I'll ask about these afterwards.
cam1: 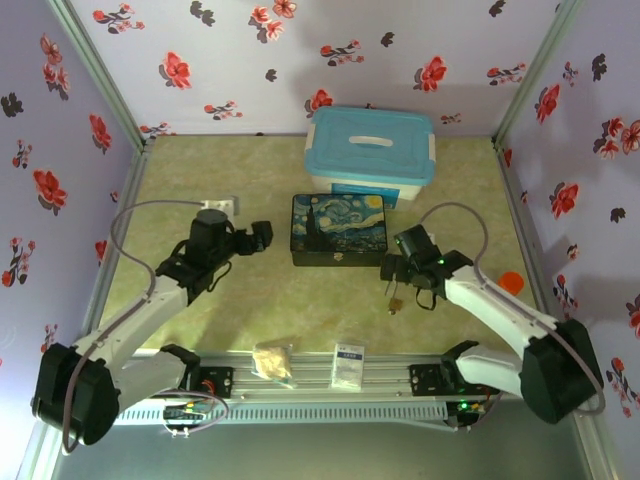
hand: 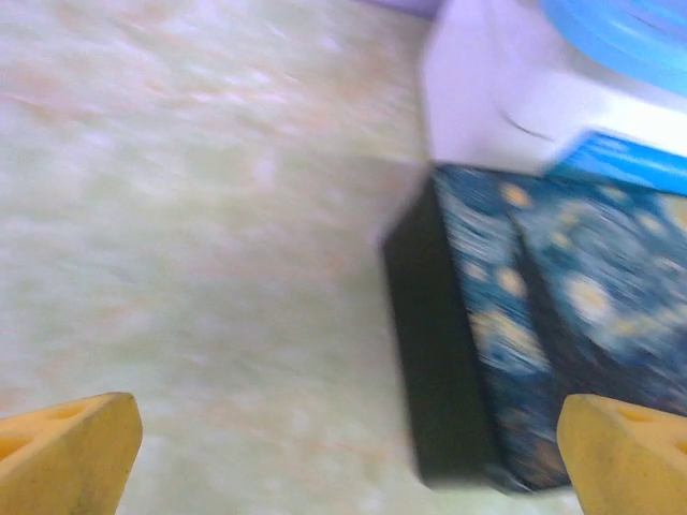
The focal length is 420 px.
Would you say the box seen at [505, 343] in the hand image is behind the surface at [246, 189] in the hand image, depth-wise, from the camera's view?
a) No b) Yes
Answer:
a) No
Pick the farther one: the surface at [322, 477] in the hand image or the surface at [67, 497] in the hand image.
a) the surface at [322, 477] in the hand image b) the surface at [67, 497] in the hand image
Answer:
a) the surface at [322, 477] in the hand image
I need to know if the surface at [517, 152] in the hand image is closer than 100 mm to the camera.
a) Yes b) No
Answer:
b) No
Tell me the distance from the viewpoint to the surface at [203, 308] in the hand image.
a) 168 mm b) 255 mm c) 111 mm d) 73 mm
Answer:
b) 255 mm
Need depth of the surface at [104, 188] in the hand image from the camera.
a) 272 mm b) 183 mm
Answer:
a) 272 mm
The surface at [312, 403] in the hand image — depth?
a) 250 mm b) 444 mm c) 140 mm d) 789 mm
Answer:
a) 250 mm
